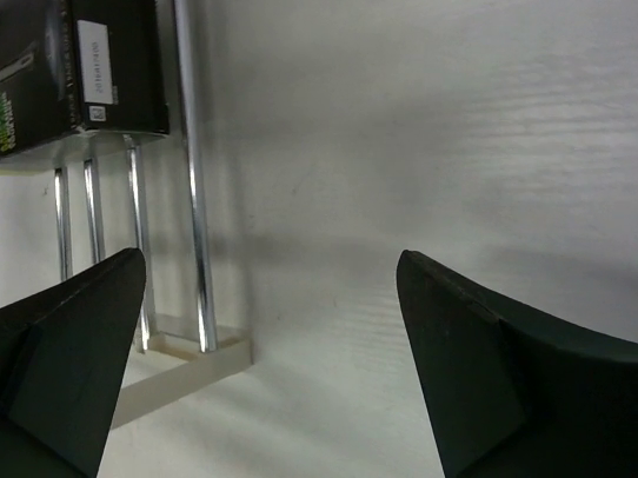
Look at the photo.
the black-and-lime box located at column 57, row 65 left or right of hand - Left
end effector to the black-and-lime box axial - 114 mm
